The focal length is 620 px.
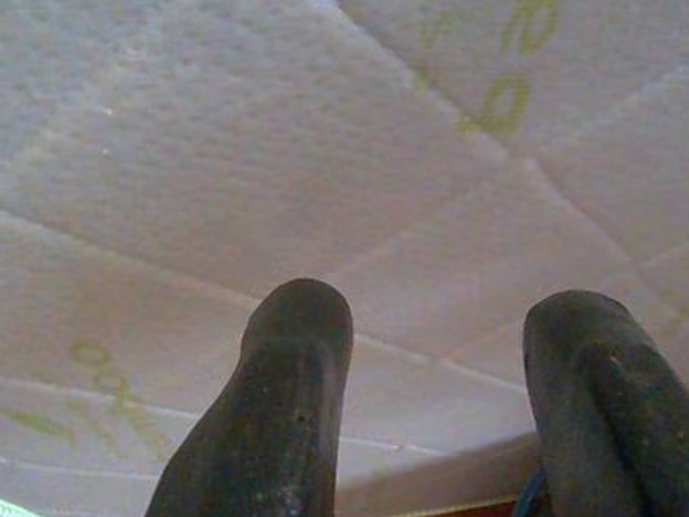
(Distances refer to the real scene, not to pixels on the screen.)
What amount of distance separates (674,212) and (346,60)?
0.143 m

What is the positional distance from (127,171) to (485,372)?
22.6cm

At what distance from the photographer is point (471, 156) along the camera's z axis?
0.177 metres

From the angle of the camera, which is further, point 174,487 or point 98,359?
point 98,359

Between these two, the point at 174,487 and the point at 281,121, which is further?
the point at 281,121

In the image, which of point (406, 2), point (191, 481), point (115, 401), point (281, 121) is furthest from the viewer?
point (115, 401)

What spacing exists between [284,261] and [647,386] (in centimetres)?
15.2

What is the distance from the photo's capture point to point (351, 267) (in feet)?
0.713

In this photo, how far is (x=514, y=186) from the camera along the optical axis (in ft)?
0.626

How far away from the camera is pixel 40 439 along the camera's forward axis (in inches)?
12.62

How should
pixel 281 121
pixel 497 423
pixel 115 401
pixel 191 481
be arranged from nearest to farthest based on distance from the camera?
pixel 191 481, pixel 281 121, pixel 115 401, pixel 497 423

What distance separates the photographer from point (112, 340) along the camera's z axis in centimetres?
23.9

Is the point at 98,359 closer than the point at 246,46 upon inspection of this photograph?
No

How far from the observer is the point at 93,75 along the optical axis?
0.139 meters

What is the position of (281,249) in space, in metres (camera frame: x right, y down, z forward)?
(-0.020, -0.002, 0.202)

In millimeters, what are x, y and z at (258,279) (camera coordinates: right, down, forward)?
(-29, 8, 215)

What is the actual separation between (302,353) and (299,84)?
8.9cm

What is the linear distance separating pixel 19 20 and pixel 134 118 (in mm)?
31

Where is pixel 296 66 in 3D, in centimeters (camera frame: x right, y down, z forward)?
(-1.1, -4.3, 14.4)

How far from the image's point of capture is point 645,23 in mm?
145

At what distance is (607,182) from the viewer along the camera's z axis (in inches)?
7.69

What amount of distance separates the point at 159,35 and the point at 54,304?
0.381ft

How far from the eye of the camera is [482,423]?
16.25 inches
